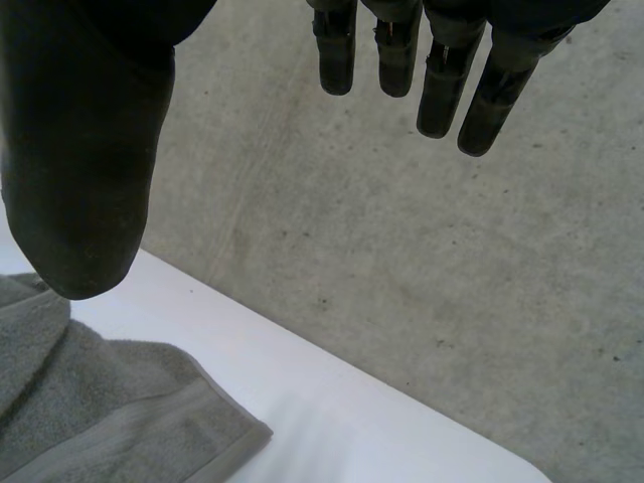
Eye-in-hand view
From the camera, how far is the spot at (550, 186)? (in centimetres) 58.1
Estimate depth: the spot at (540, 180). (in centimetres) 58.4
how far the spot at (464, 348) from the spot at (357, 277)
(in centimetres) 20.5
